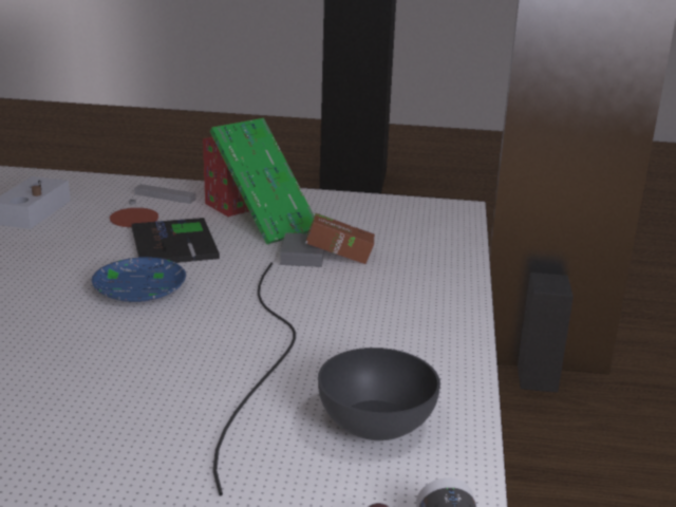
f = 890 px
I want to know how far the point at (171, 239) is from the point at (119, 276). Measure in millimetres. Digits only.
155
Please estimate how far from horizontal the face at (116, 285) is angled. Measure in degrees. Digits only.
0
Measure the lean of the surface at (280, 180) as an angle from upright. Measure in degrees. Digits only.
48
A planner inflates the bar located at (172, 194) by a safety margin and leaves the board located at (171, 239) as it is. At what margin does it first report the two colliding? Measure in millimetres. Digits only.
102
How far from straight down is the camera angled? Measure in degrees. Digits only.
66
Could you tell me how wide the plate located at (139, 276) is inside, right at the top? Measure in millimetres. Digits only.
142
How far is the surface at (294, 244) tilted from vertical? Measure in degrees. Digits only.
90
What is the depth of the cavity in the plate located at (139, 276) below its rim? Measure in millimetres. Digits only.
15
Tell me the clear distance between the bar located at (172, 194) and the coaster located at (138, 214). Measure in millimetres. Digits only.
63
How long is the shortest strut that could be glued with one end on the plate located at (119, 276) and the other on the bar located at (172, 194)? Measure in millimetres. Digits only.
299
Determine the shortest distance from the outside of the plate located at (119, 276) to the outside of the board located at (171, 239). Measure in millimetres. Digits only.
9
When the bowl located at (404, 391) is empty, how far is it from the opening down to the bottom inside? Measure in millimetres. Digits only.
59
